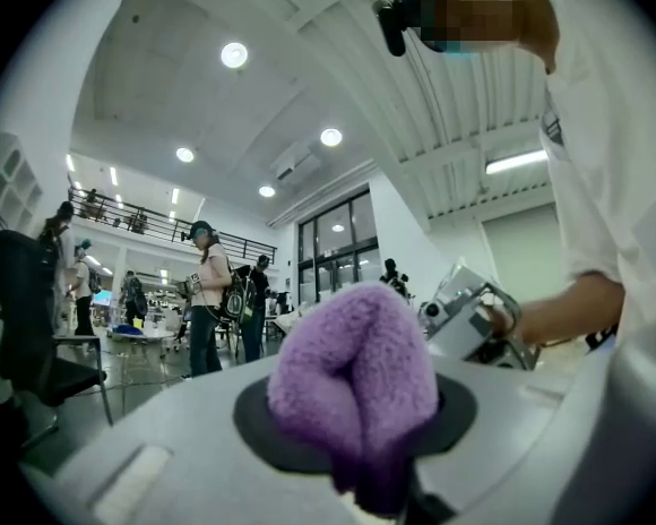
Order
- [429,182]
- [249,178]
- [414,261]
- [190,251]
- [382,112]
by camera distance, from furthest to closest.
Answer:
[249,178] > [190,251] > [414,261] > [429,182] > [382,112]

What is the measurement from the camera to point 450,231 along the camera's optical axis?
10.299 feet

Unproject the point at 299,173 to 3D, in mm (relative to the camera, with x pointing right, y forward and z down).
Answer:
(-987, 5255, -2913)

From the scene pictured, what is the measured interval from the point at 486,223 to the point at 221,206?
8.163 metres

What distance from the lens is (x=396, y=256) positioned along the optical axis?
3.900 metres

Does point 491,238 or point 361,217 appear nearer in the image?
point 491,238

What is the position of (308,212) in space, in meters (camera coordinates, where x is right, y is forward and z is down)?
(-0.766, 6.360, -1.911)

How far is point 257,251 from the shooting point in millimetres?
6666

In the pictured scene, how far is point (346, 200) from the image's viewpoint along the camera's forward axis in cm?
577.4

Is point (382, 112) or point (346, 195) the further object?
point (346, 195)

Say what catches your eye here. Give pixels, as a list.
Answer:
- hall (208, 292)
- bunched cloth (359, 376)

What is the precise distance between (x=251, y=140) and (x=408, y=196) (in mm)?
4921

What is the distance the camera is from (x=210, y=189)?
537.3 cm

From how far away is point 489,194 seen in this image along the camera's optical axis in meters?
2.341

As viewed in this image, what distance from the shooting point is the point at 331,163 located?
17.312ft

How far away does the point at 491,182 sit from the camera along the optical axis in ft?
6.689

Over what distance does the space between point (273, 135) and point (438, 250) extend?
17.900 feet

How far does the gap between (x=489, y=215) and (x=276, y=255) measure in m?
7.262
